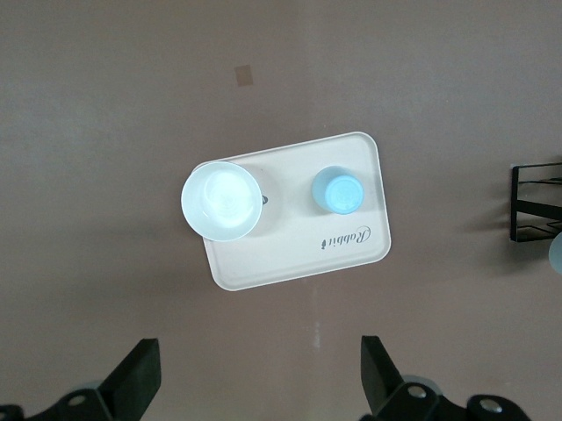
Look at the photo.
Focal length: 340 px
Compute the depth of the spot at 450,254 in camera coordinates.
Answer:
Around 59.0 cm.
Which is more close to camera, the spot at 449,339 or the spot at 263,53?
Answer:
Going with the spot at 263,53.
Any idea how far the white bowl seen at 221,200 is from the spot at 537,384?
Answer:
It comes to 68.1 cm.
